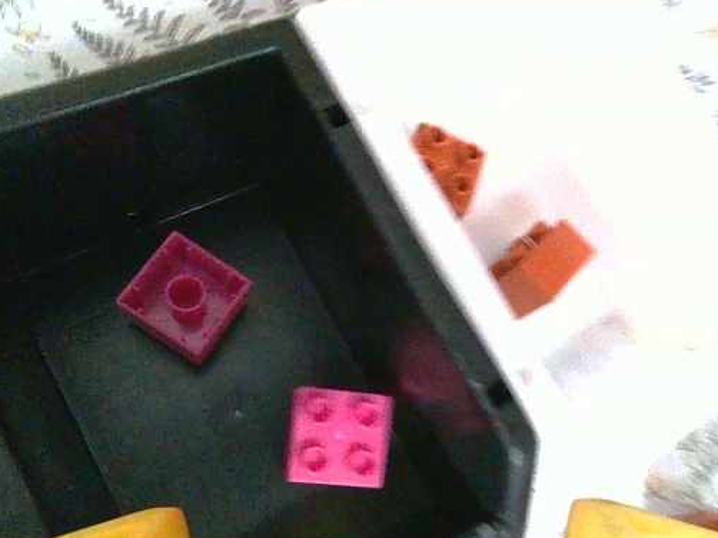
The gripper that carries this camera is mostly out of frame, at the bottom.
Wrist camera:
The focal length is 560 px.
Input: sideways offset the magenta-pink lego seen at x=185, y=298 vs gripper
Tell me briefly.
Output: 0.066 meters left, more or less.
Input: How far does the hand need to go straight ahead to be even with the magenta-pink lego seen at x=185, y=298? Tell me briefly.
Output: Estimated 0.110 meters.
